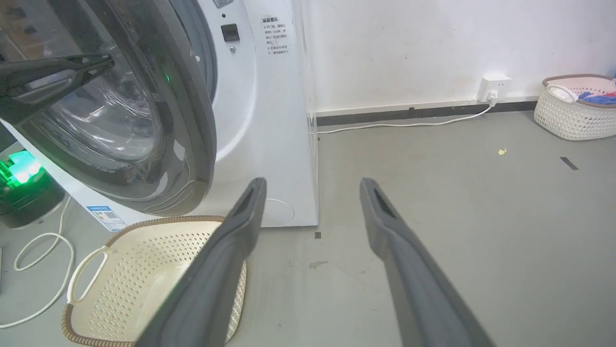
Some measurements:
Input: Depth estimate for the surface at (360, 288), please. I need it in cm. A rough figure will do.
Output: That's 52 centimetres.
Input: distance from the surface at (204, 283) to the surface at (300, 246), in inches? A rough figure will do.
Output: That's roughly 23 inches.
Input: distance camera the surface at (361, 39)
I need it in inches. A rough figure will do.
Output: About 32 inches.
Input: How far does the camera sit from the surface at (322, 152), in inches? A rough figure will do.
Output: That's 35 inches.
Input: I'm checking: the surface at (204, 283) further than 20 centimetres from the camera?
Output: Nope
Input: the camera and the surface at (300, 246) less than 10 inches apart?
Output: Nope
